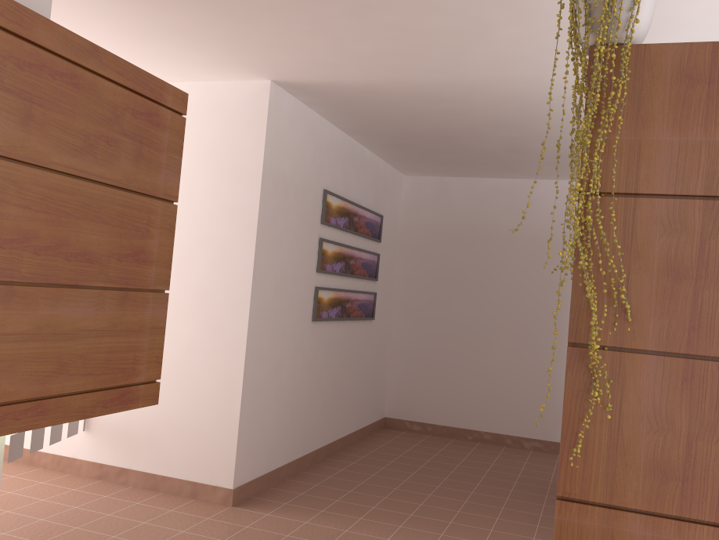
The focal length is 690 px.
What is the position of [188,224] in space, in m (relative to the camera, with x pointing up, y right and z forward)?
(0.28, -1.04, 4.23)

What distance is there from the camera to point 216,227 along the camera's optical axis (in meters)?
4.17

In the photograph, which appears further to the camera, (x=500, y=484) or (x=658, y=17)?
(x=500, y=484)

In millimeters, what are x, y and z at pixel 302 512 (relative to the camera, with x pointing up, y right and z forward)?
(-1399, -328, 4028)

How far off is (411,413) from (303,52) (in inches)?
163

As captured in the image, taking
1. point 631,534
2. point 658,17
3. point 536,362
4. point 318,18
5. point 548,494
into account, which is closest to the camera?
point 631,534

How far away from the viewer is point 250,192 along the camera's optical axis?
4.10 m

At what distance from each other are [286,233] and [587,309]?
113 inches

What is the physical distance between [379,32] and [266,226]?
144 cm

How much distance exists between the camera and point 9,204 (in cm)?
193

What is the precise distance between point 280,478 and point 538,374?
9.35 ft

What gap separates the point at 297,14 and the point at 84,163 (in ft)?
4.39

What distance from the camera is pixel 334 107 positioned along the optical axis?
4.60 metres

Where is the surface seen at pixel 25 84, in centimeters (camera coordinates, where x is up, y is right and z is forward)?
(52, -94, 195)

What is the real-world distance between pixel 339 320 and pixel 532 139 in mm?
2003

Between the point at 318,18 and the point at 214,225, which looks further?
the point at 214,225

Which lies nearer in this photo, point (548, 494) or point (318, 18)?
point (318, 18)

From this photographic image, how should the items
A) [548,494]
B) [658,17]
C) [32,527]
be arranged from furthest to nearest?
1. [548,494]
2. [32,527]
3. [658,17]

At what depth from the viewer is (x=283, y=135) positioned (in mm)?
4312

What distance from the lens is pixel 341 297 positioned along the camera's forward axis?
547 centimetres

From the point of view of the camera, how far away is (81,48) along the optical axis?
214 centimetres

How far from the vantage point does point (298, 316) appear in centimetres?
473

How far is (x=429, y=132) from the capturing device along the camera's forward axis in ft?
16.6
